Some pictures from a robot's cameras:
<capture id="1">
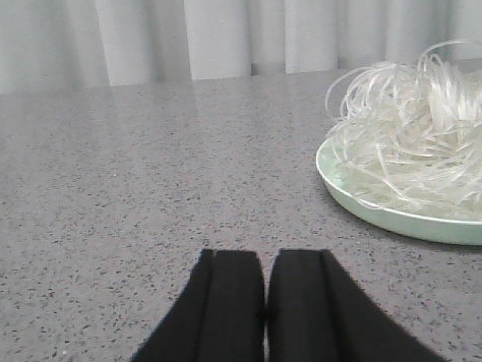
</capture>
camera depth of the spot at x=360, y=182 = 12 inches
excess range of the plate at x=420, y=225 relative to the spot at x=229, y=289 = 7 inches
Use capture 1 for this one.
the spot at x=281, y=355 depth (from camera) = 3 inches
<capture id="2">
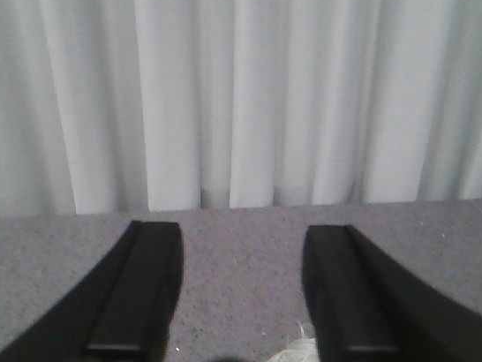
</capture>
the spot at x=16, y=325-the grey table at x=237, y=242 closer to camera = the spot at x=16, y=325
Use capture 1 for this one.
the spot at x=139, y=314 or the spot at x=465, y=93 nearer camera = the spot at x=139, y=314
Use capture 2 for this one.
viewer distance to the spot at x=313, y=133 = 27 inches
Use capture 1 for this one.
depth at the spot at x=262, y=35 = 28 inches
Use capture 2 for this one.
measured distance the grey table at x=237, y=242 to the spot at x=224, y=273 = 3 inches
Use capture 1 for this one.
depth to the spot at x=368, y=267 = 10 inches
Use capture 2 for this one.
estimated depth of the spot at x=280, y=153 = 28 inches
